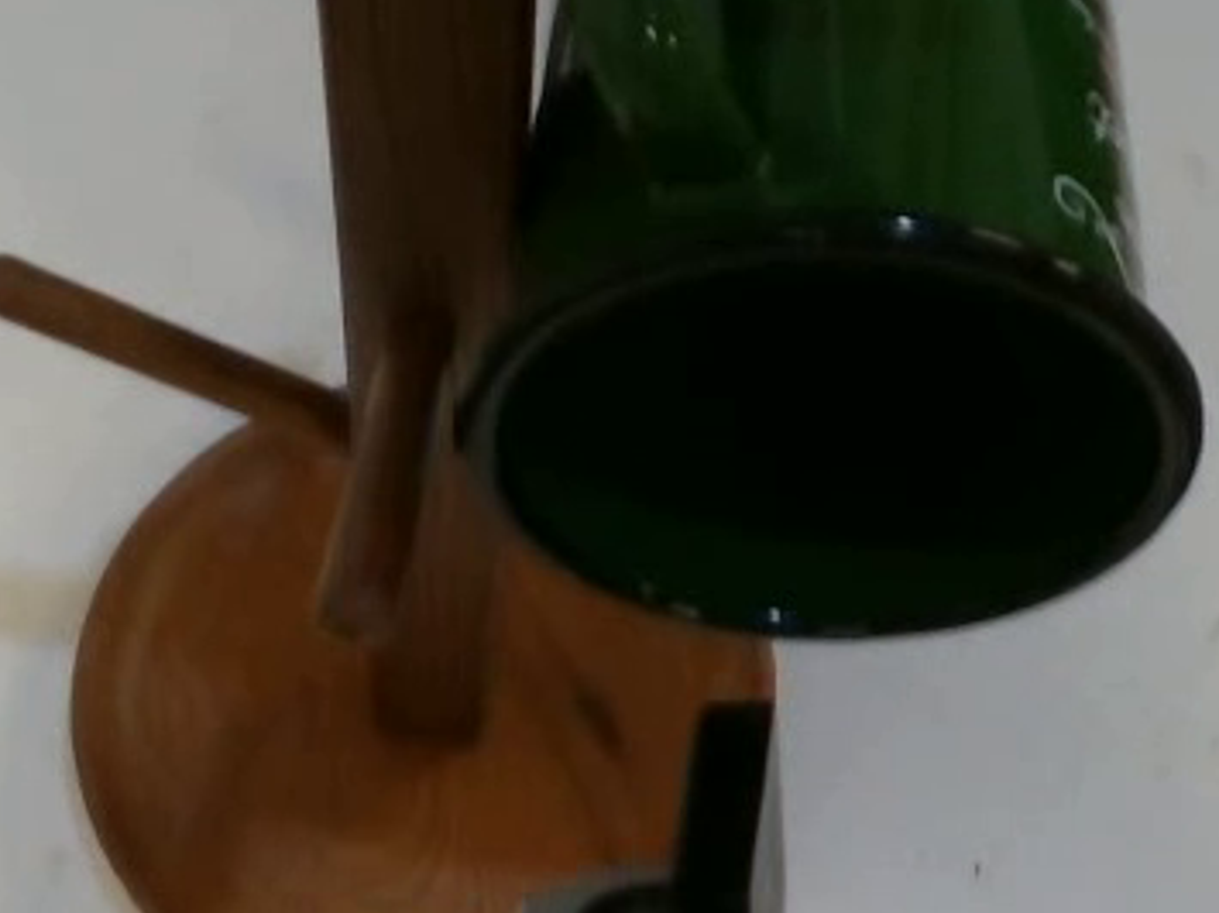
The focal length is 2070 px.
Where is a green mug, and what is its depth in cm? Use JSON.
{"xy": [832, 379], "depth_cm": 29.6}
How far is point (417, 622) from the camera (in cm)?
38.4
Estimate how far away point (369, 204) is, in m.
0.255
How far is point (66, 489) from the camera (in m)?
0.479
